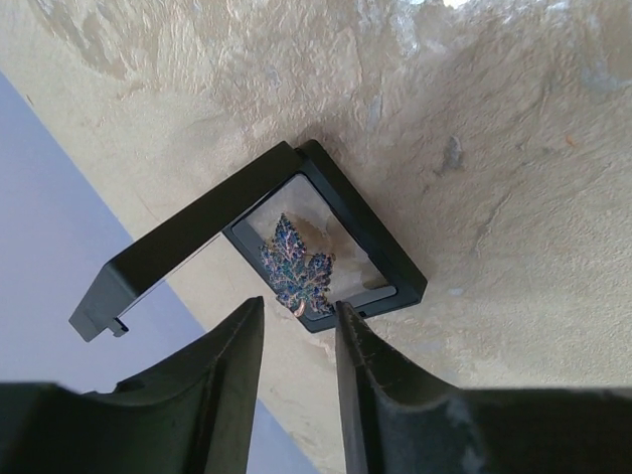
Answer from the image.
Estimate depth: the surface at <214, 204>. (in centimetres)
~10.3 cm
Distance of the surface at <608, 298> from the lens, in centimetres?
~11.2 cm
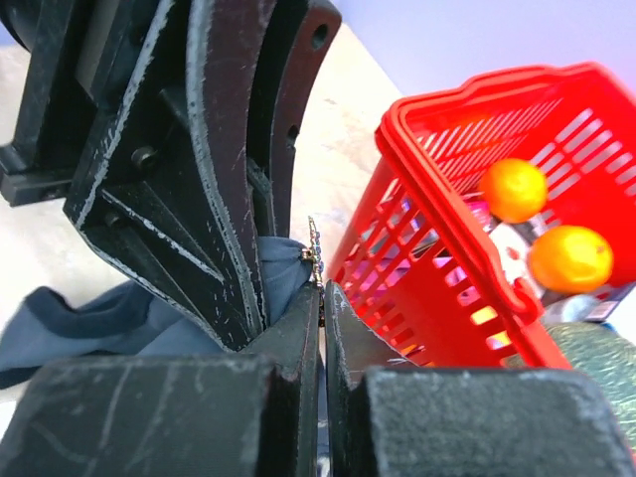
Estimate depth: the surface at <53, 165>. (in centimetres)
~12.0 cm
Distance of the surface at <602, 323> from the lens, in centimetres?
~35.7 cm
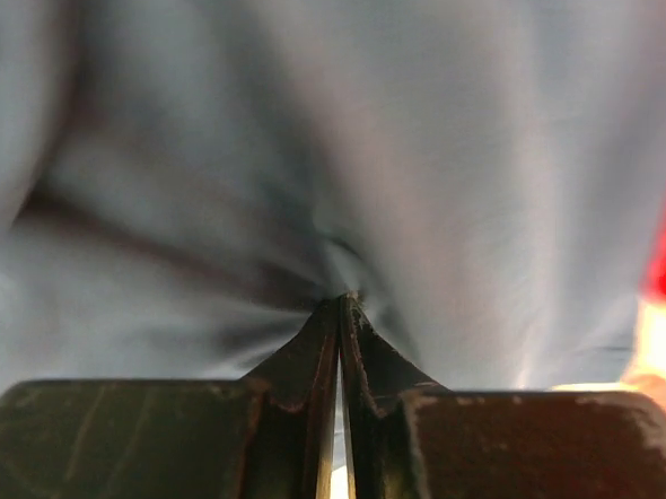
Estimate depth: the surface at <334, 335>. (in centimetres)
~10.7 cm
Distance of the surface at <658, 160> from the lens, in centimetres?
~15.2 cm
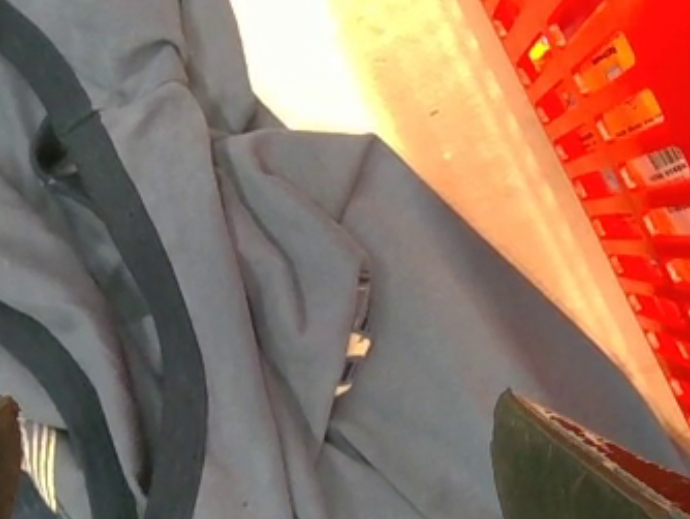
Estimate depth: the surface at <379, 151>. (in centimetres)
~28.6 cm
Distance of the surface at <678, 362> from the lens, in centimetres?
~27.4 cm
